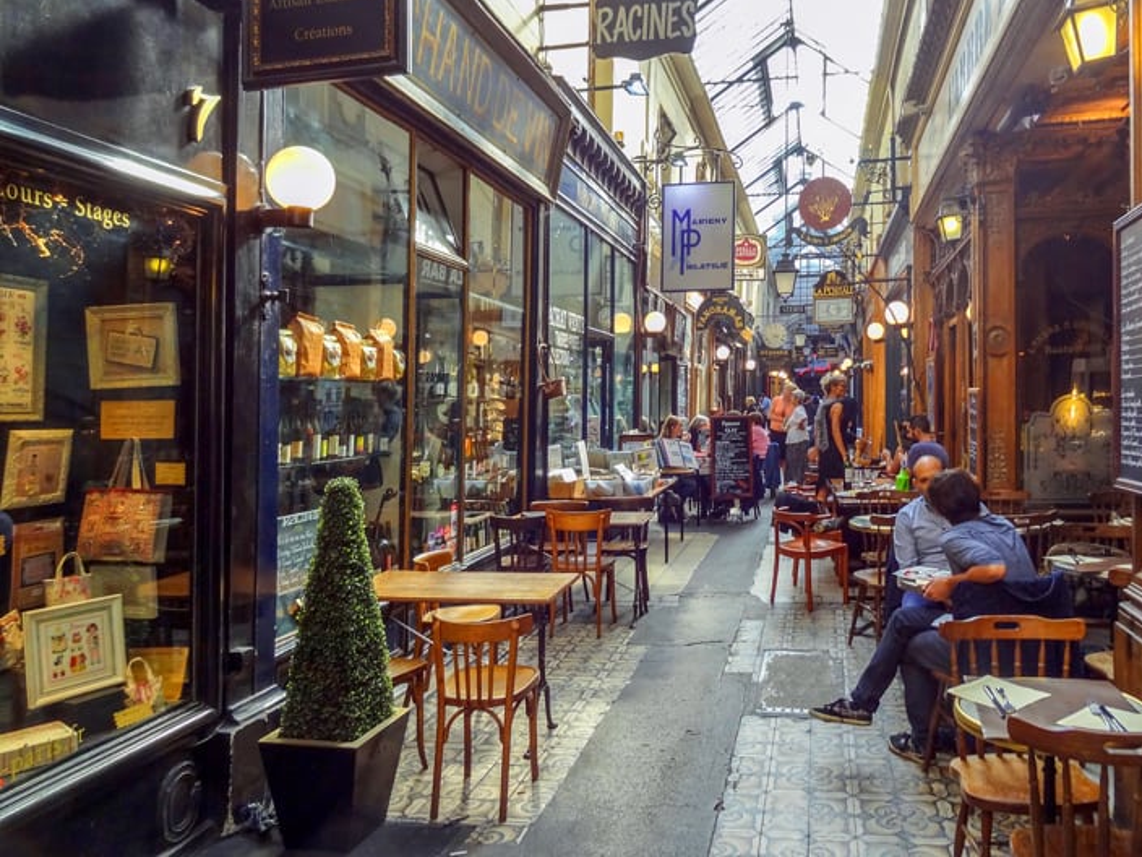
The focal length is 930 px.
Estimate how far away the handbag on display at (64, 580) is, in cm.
395.1
